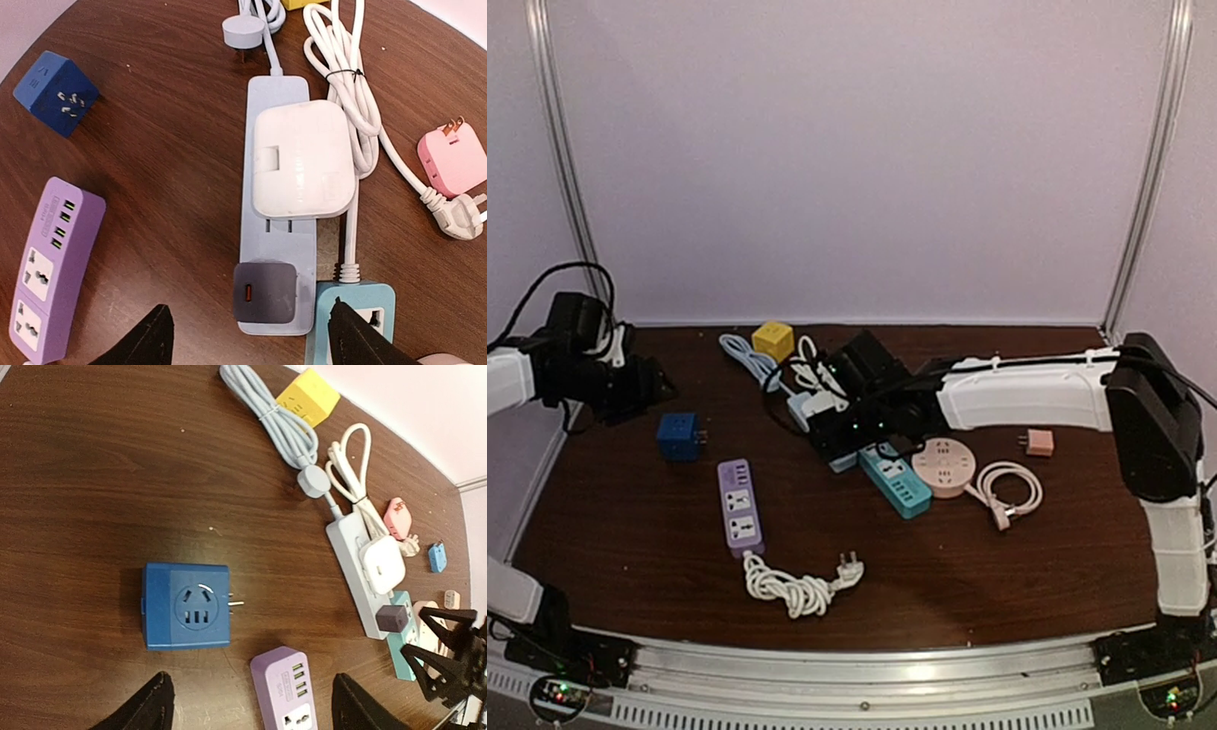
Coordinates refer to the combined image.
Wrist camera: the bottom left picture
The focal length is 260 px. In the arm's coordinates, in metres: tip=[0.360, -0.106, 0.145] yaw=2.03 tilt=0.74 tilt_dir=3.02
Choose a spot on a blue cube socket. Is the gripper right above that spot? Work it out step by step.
Blue cube socket: at (186, 606)
Going straight down, the gripper lands at: (199, 650)
Gap right in the picture ≈ -0.010 m
Gap up in the picture ≈ 0.030 m
Picture right, in the arm's axes = (cos(yaw), sin(yaw)) = (cos(2.03), sin(2.03)) = (-0.443, 0.896)
Picture up, in the arm's axes = (-sin(yaw), cos(yaw)) = (-0.896, -0.443)
Move = gap right · picture right + gap up · picture up = -0.010 · (-0.443, 0.896) + 0.030 · (-0.896, -0.443) = (-0.022, -0.022) m
Goal = tip + move = (0.360, -0.106) + (-0.022, -0.022) = (0.338, -0.128) m
Length of the move = √((-0.022)² + (-0.022)²) = 0.031 m
Lined up (within 0.02 m)? 0.031 ≥ 0.02, so no
